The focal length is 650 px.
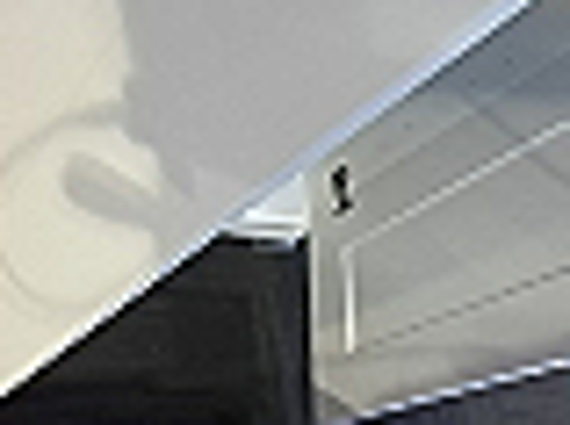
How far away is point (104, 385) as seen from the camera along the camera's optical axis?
38.38 inches

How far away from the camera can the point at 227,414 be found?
3.530ft

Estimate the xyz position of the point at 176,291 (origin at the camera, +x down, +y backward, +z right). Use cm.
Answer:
(13.8, -111.8, -18.7)

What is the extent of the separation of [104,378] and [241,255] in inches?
14.22

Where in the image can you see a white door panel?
(46, 147)

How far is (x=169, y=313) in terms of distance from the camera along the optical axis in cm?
109.0

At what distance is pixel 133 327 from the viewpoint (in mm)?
1043

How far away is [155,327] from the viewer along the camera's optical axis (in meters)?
1.066

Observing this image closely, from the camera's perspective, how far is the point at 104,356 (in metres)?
0.995

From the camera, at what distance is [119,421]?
965 mm

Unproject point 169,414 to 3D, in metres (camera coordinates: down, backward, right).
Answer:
(0.321, -1.015, -0.183)

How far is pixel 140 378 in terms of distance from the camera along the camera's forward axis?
1.013m
